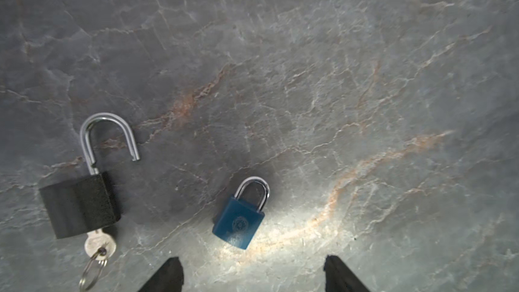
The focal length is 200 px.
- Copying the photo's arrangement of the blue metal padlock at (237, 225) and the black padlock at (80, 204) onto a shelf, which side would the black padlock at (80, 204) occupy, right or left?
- left
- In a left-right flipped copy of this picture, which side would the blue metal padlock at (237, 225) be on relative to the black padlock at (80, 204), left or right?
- left
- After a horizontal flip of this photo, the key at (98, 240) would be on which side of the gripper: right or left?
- right
